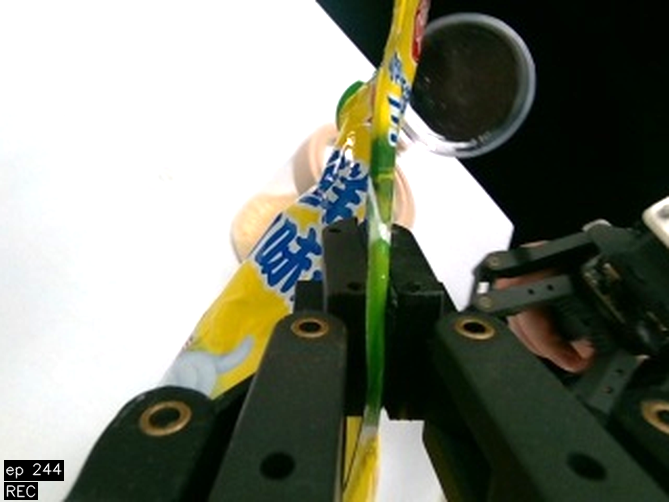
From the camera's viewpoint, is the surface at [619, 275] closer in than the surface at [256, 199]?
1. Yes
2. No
1.
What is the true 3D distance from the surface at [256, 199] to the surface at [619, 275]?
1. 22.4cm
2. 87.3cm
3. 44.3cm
1.
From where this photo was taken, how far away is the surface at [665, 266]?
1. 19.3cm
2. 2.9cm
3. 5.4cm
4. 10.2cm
1.
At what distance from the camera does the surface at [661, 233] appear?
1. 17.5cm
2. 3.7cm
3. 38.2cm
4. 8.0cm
1.
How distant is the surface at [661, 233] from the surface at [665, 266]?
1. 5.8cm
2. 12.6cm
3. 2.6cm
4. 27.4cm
3.
